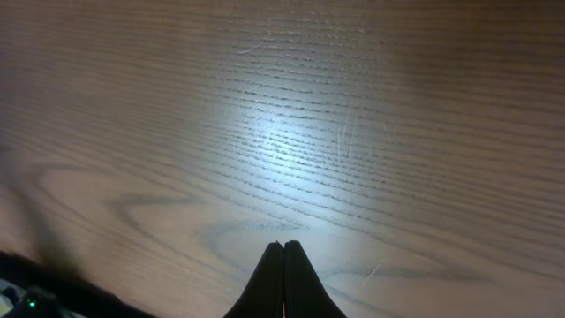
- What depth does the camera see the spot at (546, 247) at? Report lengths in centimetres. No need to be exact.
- That's 15 centimetres.
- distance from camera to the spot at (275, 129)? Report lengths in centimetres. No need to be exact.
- Roughly 17 centimetres from the viewpoint.
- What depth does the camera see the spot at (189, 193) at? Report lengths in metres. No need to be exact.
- It's 0.22 metres away.
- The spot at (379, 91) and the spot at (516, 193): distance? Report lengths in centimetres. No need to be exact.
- Best guess: 9 centimetres.
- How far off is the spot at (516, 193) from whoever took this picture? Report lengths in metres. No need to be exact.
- 0.14 metres, roughly.
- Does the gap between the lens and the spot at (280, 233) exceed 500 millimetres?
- No.
